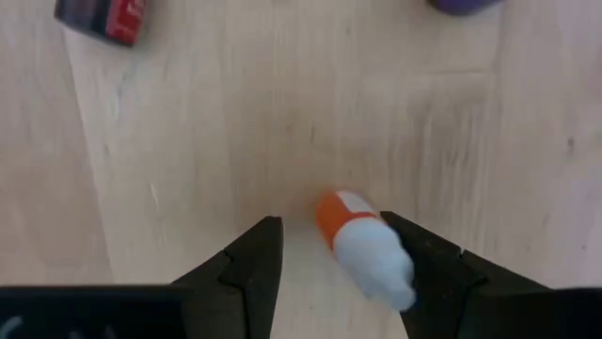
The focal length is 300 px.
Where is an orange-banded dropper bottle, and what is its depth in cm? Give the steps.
Location: (364, 243)
Opposite edges: (345, 269), (392, 230)
Apparent span = √((392 - 345)² + (269 - 230)²) = 61 px
Actual span ≈ 1.6 cm
Depth = focal length · actual span / apparent span = 300 · 1.6 / 61 = 7.9 cm
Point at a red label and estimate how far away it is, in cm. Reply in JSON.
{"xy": [124, 20], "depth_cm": 8.0}
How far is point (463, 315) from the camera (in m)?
0.06
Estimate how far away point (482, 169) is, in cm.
10.2
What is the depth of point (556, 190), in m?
0.10
